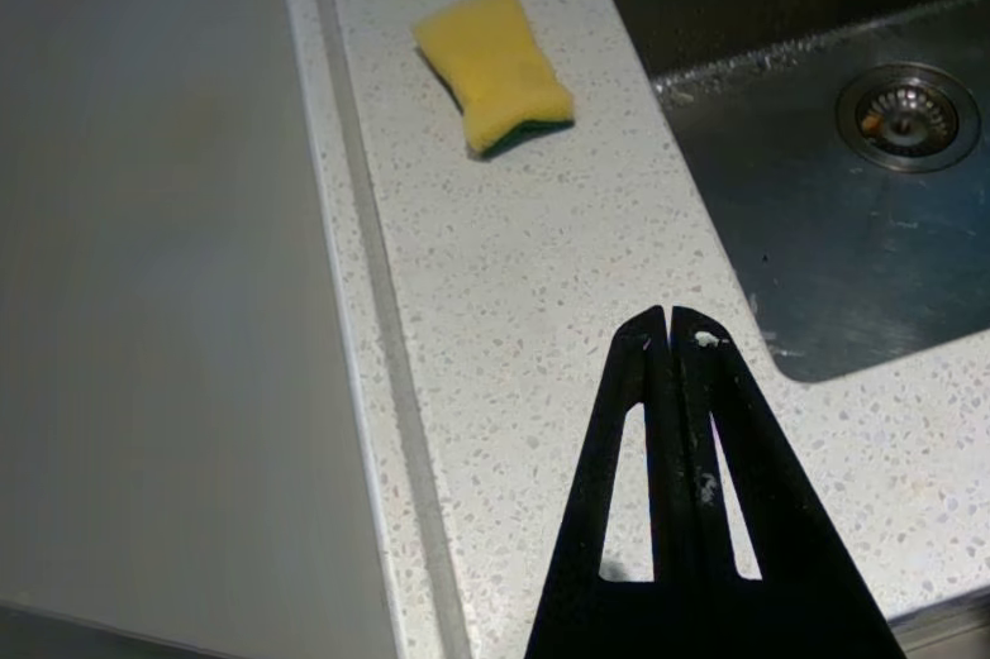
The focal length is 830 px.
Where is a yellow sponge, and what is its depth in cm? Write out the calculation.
Pixel: (476, 38)
Edges: (453, 92), (538, 49)
Apparent size = √((538 - 453)² + (92 - 49)²) = 95 px
Real size ≈ 4.7 cm
Depth = focal length · real size / apparent size = 830 · 4.7 / 95 = 41.1 cm
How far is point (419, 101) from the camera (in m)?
0.418
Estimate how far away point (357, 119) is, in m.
0.416
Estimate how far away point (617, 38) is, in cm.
42.7
